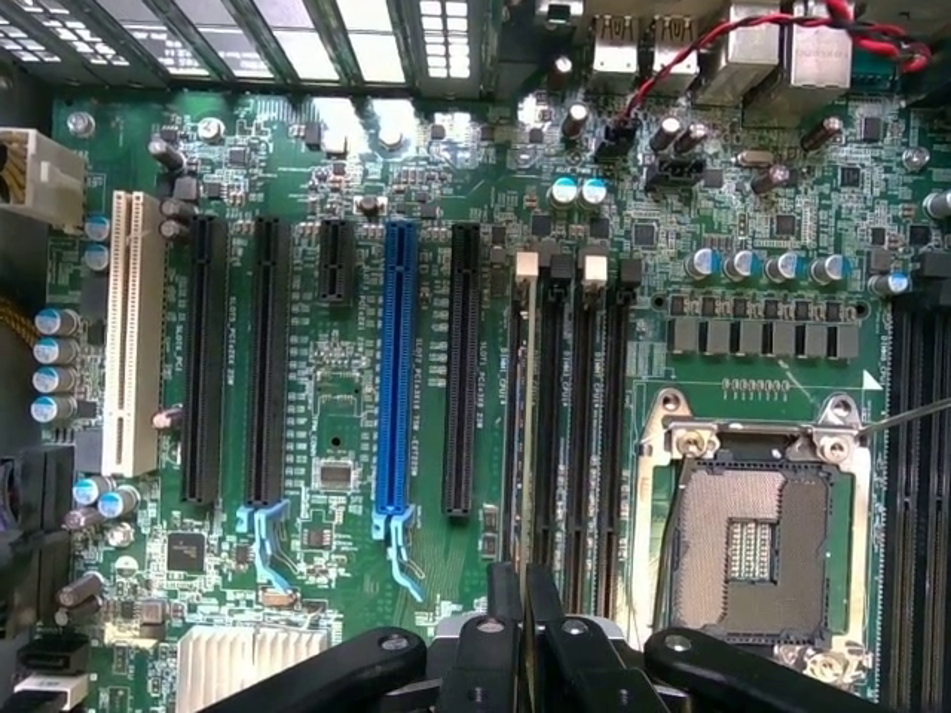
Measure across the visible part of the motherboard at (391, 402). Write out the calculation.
Physical size ≈ 27.0 cm
Endpoints: (37, 402), (886, 402)
Size in pixels = 886 - 37 = 849 px
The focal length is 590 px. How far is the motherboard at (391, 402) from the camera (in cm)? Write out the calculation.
Depth = focal length × physical size / size in pixels = 590 × 27.0 / 849 = 18.8 cm
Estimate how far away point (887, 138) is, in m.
0.19
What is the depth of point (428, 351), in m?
0.19
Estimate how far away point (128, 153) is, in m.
0.19
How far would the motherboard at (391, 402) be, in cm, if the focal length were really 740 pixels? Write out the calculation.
Depth = focal length × physical size / size in pixels = 740 × 27.0 / 849 = 23.5 cm
